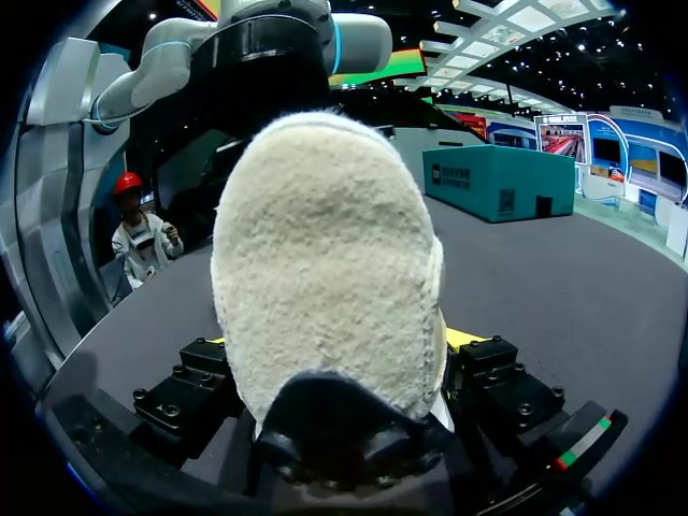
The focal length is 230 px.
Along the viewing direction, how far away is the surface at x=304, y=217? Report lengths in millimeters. About 50 millimeters
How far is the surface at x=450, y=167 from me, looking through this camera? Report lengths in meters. About 0.471 meters
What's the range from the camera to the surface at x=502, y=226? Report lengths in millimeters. About 330 millimeters
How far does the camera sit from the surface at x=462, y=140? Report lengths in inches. About 90.9 inches
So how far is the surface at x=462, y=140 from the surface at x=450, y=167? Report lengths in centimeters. About 245.8 centimeters
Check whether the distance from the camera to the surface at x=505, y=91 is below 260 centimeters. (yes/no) No
